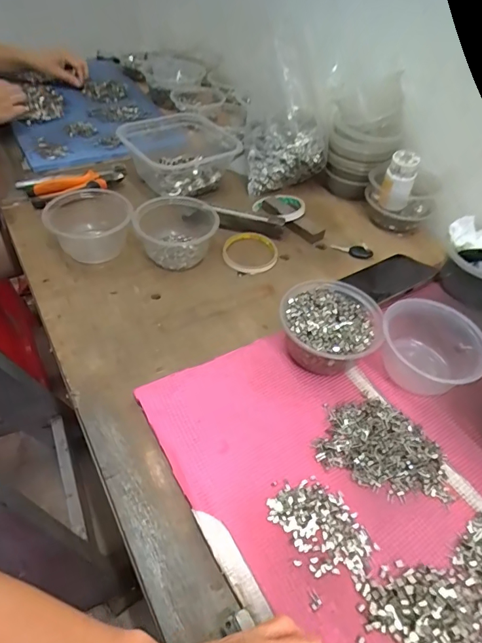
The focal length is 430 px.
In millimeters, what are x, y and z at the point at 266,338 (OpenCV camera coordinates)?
(31, 21, 526)

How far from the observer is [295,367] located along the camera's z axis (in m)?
0.495

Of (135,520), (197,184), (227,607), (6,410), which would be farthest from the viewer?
(6,410)

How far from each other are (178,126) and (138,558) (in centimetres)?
73.8

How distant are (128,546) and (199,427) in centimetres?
12.1

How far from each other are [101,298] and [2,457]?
77.7cm

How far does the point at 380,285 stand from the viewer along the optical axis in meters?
0.742

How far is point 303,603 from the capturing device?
33.4 cm

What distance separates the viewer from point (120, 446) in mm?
419

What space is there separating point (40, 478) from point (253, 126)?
0.985 m

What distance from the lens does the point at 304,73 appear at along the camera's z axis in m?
0.705

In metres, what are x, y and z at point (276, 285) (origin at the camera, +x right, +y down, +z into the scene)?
(0.050, -0.052, 0.607)

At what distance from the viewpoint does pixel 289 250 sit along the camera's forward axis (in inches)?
25.72

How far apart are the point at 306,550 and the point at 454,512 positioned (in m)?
0.145

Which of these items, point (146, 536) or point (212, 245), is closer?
point (146, 536)

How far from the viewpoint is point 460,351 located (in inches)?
20.67

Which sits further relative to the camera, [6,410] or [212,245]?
[6,410]

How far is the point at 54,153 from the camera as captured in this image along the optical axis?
751mm

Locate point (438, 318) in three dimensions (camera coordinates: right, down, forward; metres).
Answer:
(0.222, -0.003, 0.479)

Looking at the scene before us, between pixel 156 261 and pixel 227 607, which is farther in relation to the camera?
pixel 156 261

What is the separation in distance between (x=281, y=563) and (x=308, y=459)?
3.80 inches

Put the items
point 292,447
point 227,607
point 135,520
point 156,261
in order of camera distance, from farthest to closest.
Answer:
1. point 156,261
2. point 292,447
3. point 135,520
4. point 227,607

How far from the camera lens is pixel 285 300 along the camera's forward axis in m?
0.482
